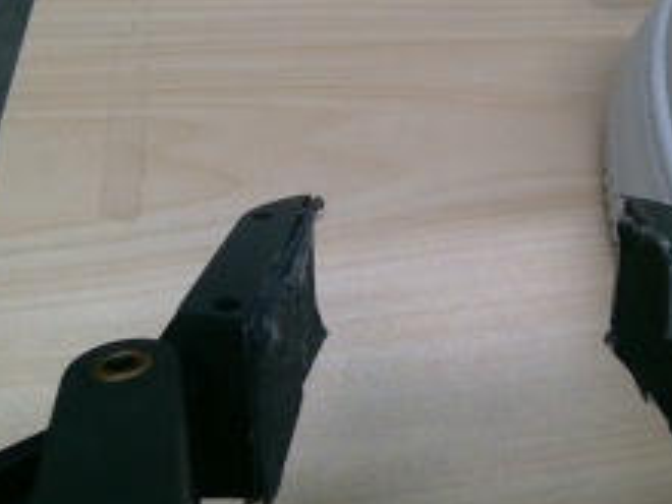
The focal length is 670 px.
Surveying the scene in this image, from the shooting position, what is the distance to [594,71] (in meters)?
0.196

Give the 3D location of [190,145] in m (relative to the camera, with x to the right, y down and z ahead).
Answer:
(-0.037, -0.028, 0.177)

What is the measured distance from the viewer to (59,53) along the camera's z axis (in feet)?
0.650

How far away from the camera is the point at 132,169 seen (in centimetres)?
17.1

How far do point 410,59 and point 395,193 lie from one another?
5.5 cm

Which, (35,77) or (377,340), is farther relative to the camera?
(35,77)

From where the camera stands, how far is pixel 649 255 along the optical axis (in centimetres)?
8.6

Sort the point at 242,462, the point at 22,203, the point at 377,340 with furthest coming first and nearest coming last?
the point at 22,203 > the point at 377,340 > the point at 242,462

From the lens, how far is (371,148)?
17.6 centimetres

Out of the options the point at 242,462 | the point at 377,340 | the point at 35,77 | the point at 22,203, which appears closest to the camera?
the point at 242,462

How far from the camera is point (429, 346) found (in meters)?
0.141

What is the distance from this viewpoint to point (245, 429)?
77 mm

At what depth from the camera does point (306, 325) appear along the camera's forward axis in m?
0.095

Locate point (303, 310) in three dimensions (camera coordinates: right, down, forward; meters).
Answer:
(-0.004, 0.008, 0.094)

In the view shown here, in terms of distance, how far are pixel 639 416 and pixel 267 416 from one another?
8.9 cm

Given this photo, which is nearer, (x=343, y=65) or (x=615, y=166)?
(x=615, y=166)

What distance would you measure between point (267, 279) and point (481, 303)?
0.254 feet

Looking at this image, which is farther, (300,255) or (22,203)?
(22,203)

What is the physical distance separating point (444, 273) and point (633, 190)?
4.9 centimetres

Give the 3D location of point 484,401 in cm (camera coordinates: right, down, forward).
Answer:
(3.0, 3.0, 13.4)

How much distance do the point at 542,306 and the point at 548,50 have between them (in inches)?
3.81

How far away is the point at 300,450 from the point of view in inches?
5.08

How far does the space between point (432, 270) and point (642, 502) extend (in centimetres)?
6.4
